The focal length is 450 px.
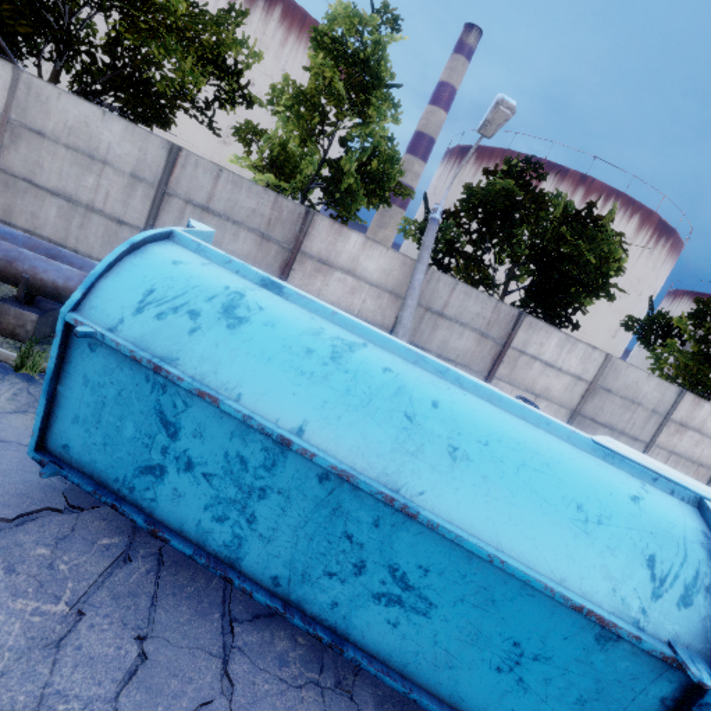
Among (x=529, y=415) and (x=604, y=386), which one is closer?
(x=529, y=415)

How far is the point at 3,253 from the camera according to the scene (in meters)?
6.70

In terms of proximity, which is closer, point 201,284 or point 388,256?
point 201,284

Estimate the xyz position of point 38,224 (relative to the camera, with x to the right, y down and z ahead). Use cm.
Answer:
(-634, -264, 926)

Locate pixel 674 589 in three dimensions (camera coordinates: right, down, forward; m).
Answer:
(2.12, 1.55, 2.87)

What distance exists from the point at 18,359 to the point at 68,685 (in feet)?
14.9

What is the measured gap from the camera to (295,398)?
3391mm

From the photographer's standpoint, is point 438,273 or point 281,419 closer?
point 281,419

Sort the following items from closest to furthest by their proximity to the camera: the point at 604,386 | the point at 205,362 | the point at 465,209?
1. the point at 205,362
2. the point at 604,386
3. the point at 465,209

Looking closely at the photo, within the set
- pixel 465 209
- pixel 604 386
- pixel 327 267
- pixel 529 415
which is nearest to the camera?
pixel 529 415

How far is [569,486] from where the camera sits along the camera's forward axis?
3.23 metres

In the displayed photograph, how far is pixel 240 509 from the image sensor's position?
3564mm

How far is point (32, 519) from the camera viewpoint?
4221 millimetres

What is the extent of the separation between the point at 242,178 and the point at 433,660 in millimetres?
8947

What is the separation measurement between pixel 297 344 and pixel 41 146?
8.51 meters

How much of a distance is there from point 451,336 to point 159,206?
23.5 ft

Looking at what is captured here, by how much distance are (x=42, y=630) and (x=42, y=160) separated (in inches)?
348

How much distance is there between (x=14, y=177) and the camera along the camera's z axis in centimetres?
894

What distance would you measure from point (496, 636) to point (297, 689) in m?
1.74

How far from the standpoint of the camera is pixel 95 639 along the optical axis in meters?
3.40

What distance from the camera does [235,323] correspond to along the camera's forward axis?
3.71 m

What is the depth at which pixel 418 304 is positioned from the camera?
1075cm

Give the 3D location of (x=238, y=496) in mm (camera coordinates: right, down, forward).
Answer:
(-901, 1092, 3543)
